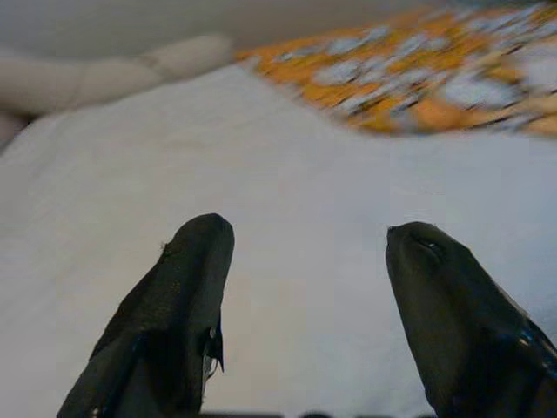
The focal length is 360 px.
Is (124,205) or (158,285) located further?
(124,205)

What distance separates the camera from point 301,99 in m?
0.783

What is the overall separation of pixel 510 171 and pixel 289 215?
28.6cm

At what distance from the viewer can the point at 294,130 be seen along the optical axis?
0.665m

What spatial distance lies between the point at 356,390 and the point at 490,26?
3.640ft

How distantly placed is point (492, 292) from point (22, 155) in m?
1.011

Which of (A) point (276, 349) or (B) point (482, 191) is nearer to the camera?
(A) point (276, 349)

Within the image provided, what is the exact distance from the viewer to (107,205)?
549 millimetres

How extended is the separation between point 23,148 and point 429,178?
91.4cm

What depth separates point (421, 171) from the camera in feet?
1.593

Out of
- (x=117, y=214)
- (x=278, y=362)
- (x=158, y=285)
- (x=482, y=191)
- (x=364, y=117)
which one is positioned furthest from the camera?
(x=364, y=117)

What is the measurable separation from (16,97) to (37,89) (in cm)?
6.0

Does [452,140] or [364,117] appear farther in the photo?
[364,117]

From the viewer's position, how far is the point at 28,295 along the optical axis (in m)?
0.395

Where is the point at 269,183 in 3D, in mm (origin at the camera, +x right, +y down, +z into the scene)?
(-19, -39, 525)

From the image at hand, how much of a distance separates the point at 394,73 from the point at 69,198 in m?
0.694

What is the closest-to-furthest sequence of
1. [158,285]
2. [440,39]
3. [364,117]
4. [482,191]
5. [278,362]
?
1. [158,285]
2. [278,362]
3. [482,191]
4. [364,117]
5. [440,39]

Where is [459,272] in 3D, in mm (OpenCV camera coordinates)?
(36, 13, 71)

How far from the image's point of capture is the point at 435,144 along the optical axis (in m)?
0.532

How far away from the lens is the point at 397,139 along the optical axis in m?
0.566

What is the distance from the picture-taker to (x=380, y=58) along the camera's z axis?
0.904 meters

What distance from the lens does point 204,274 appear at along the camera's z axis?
71 mm

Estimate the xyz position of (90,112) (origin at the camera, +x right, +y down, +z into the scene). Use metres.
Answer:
(-0.533, -0.270, 0.983)
